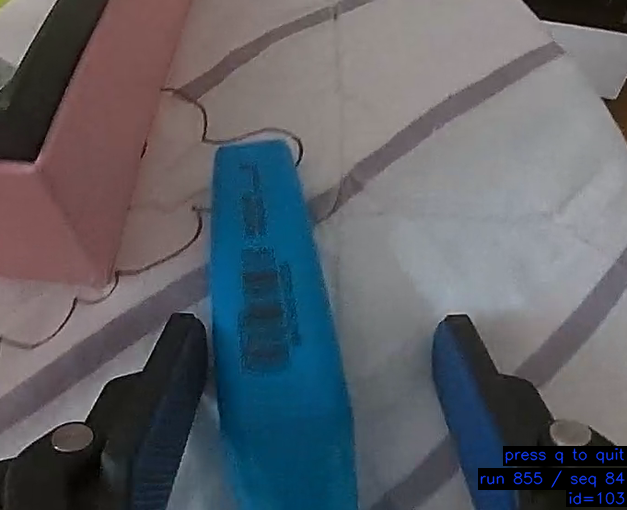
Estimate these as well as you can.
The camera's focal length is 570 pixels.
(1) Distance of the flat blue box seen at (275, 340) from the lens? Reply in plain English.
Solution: The flat blue box seen at (275, 340) lies at roughly 10.8 cm from the camera.
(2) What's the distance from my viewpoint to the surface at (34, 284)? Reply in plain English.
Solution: The surface at (34, 284) appears at a camera distance of 12.9 cm.
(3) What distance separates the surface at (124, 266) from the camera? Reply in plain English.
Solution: From the lens, the surface at (124, 266) is about 13.3 cm away.
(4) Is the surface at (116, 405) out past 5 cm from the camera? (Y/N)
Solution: Y
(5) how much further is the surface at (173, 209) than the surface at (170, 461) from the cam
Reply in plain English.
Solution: Depth-wise, the surface at (173, 209) exceeds the surface at (170, 461) by 5.0 cm.
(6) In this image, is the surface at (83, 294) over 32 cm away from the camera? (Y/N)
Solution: N
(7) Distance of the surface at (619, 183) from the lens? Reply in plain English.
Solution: The image puts the surface at (619, 183) at a depth of 15.0 cm.
